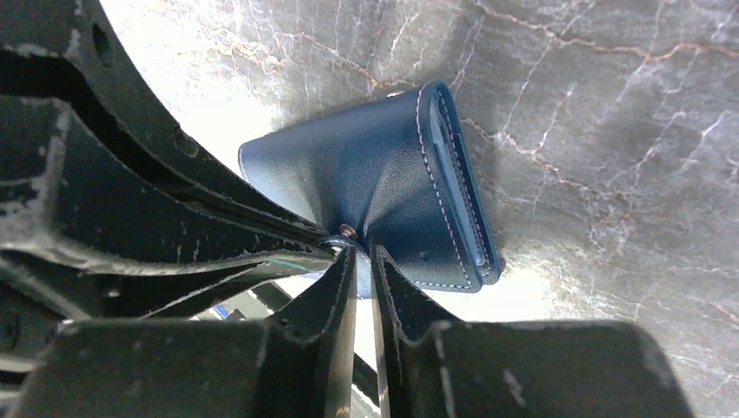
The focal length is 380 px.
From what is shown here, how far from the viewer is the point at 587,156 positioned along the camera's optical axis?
4.11 inches

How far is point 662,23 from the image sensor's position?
0.083 meters

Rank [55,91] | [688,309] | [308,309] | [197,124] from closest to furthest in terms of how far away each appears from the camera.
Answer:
1. [55,91]
2. [308,309]
3. [688,309]
4. [197,124]

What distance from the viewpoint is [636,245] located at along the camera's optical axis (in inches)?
4.20

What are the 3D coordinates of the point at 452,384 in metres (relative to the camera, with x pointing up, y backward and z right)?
(-0.014, -0.031, 0.007)

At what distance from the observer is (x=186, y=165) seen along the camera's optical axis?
95 mm

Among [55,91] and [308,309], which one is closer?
[55,91]

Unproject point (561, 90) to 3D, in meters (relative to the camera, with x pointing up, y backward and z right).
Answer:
(0.033, -0.101, 0.052)

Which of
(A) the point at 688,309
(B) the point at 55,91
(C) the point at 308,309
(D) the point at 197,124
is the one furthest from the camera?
(D) the point at 197,124

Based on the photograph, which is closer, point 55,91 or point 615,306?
point 55,91

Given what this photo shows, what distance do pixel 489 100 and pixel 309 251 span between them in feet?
0.262

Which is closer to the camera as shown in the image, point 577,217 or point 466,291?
point 577,217

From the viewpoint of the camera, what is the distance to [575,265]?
4.73 inches

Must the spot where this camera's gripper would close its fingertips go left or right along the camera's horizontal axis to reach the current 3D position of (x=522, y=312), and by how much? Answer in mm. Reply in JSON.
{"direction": "right", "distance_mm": 59}

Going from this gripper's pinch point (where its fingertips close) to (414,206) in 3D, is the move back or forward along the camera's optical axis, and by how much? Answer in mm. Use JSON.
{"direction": "back", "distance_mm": 19}

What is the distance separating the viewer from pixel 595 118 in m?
0.099

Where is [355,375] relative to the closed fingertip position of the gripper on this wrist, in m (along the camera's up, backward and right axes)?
(-0.089, -0.091, -0.006)

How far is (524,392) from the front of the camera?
0.099ft

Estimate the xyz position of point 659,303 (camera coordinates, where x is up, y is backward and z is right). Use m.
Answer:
(-0.027, -0.110, 0.086)

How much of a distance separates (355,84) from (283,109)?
0.146 feet

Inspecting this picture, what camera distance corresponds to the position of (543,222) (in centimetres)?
12.0

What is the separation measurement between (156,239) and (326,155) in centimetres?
7.8

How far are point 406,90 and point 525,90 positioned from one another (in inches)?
1.55

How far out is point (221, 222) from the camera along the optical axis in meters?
0.103

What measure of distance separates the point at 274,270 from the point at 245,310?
0.178 m

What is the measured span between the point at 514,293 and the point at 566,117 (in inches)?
2.62

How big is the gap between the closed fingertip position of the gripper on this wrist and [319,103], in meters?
0.065
